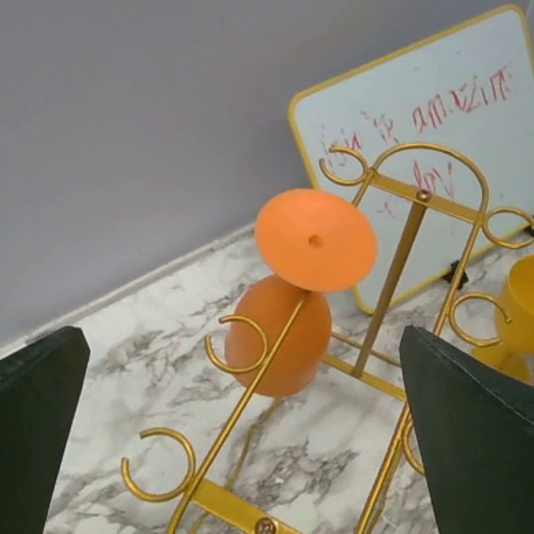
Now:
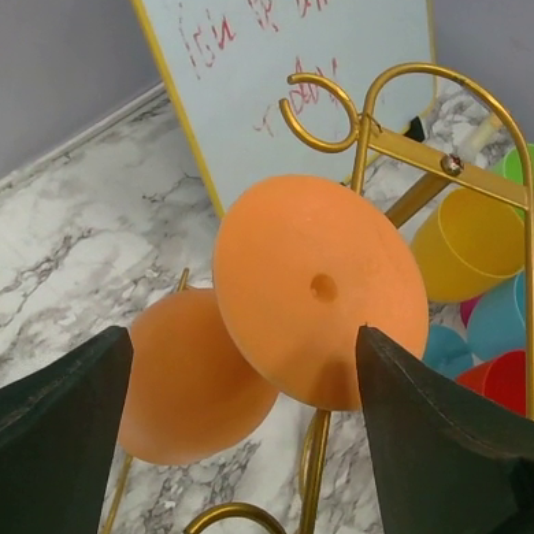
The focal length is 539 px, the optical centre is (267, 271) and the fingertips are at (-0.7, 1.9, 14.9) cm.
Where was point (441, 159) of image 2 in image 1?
[417, 191]
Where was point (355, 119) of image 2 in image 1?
[364, 171]
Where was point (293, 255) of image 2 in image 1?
[301, 225]
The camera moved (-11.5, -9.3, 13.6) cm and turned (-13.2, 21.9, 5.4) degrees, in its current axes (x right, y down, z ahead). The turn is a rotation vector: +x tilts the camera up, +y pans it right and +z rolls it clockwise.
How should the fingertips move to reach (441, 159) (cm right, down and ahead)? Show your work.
In image 1: (417, 191)
Lens distortion: small
Without the rotation = (417, 191) rotated by (13.2, -21.9, -5.4) degrees = (195, 56)
Shift in x = 195 - 441 = -246 px
Pixels from centre = 195 - 267 = -72 px
Depth = (focal length · move right - pixels from centre · move ahead) / shift = (539 · (-11.5) - (-72) · 13.6) / (-246) = (-6198.5 - (-979.2)) / (-246) = -5219.3 / (-246) = 21.2 cm
Right of the camera = (x - centre x) · depth / focal length = (441 - 267) · 21.2 / 539 = 6.8 cm
Down from the camera = (y - centre y) · depth / focal length = (159 - 271) · 21.2 / 539 = -4.4 cm
From the fingertips = (right, down, depth) - fingertips = (6.8, -4.4, 21.2) - (-0.7, 1.9, 14.9) = (7.5, -6.3, 6.3) cm
Is that point where the fingertips would close? no
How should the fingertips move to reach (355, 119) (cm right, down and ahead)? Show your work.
In image 1: (364, 171)
Lens distortion: small
Without the rotation = (364, 171) rotated by (13.2, -21.9, -5.4) degrees = (137, 32)
Shift in x = 137 - 355 = -218 px
Pixels from centre = 137 - 267 = -130 px
Depth = (focal length · move right - pixels from centre · move ahead) / shift = (539 · (-11.5) - (-130) · 13.6) / (-218) = (-6198.5 - (-1768)) / (-218) = -4430.5 / (-218) = 20.3 cm
Right of the camera = (x - centre x) · depth / focal length = (355 - 267) · 20.3 / 539 = 3.3 cm
Down from the camera = (y - centre y) · depth / focal length = (119 - 271) · 20.3 / 539 = -5.7 cm
From the fingertips = (right, down, depth) - fingertips = (3.3, -5.7, 20.3) - (-0.7, 1.9, 14.9) = (4.0, -7.6, 5.4) cm
Is that point where the fingertips would close? no
